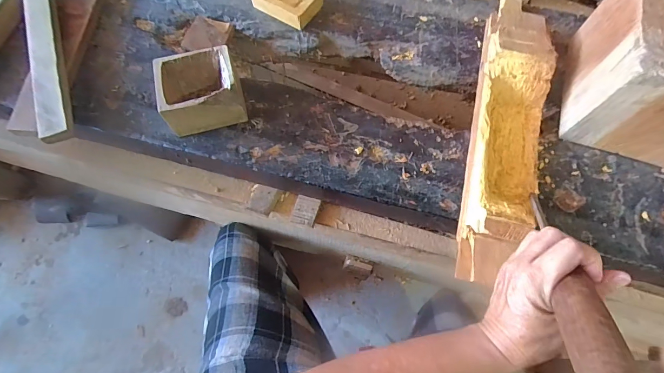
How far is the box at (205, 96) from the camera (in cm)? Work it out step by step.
Edge pixels: (156, 100), (240, 82)
Physical size ≈ 11.6 cm
Size in pixels = √((240 - 156)² + (100 - 82)²) = 86 px
Focal length ≈ 350 px
Depth = focal length × physical size / size in pixels = 350 × 11.6 / 86 = 47.2 cm
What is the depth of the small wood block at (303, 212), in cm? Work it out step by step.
Edge pixels: (310, 197), (300, 224)
Physical size ≈ 4.1 cm
Size in pixels = √((310 - 300)² + (224 - 197)²) = 29 px
Depth = focal length × physical size / size in pixels = 350 × 4.1 / 29 = 49.5 cm
